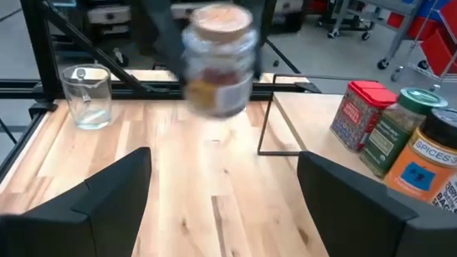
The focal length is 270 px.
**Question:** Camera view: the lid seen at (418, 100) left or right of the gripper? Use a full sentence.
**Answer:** To bring the tool in line with the lid seen at (418, 100), nudge it right.

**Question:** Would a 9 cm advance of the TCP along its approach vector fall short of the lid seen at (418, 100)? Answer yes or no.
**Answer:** yes

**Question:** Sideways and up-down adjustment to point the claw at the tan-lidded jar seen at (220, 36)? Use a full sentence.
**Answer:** Aligning the claw with the tan-lidded jar seen at (220, 36) in the gripper's own frame takes 0.1 cm left and 4.5 cm up.

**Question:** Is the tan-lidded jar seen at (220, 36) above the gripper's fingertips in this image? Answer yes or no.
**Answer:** Yes.

